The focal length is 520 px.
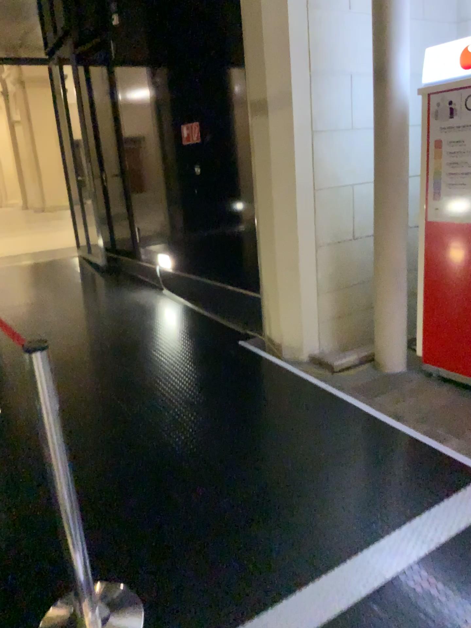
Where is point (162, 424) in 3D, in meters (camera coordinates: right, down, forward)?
(-0.41, 0.66, 2.94)

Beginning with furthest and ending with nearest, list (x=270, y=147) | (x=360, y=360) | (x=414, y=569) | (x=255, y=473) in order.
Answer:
1. (x=360, y=360)
2. (x=270, y=147)
3. (x=255, y=473)
4. (x=414, y=569)

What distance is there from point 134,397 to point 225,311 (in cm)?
129

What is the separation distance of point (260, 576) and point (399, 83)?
9.18 feet

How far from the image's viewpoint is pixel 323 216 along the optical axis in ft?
12.5

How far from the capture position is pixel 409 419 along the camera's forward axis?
9.79 ft

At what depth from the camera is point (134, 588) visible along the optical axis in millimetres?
1872

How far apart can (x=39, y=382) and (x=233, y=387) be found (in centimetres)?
199

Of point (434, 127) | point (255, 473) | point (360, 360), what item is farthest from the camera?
point (360, 360)

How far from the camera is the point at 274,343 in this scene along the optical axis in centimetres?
404

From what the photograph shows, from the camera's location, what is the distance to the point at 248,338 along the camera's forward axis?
165 inches

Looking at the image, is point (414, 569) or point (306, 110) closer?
point (414, 569)

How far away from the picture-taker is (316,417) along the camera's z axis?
2.94m

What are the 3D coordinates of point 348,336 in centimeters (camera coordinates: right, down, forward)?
(90, 23, 415)

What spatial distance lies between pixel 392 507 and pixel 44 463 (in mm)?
1511

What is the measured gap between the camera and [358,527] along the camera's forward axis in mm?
2115

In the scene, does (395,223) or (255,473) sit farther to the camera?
(395,223)

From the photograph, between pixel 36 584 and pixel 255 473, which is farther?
pixel 255 473

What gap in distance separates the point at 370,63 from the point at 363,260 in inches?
55.1

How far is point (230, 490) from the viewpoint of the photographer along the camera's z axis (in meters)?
2.38

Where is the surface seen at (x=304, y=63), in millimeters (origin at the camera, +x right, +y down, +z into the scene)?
(460, -1605, 3461)

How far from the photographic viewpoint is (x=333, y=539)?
206 cm

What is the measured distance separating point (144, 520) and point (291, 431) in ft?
3.08
